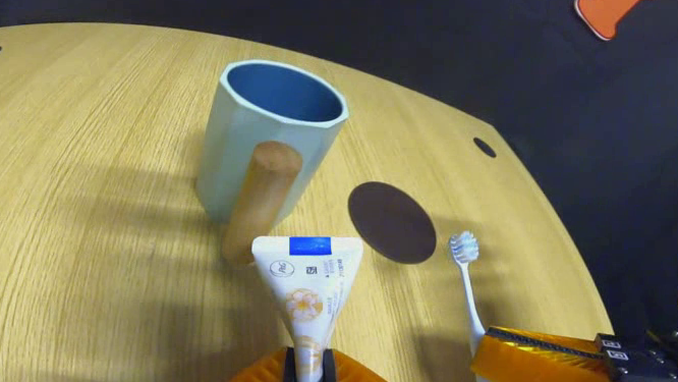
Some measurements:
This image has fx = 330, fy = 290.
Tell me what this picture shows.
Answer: A gripper with orange fingers is at a tube near a light blue cup with a wooden handle and a toothbrush, all on a light wood-grain table with a dark backdrop.
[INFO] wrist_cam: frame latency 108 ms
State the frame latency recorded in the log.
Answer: 108 ms
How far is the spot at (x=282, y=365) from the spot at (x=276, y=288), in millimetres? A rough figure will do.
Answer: ~38 mm
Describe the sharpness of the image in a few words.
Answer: Slightly soft and grainy
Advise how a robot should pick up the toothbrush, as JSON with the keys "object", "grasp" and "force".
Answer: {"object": "toothbrush", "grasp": "pinch the handle across its narrow width, avoiding the bristles", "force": "light"}
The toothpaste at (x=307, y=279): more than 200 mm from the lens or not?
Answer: No
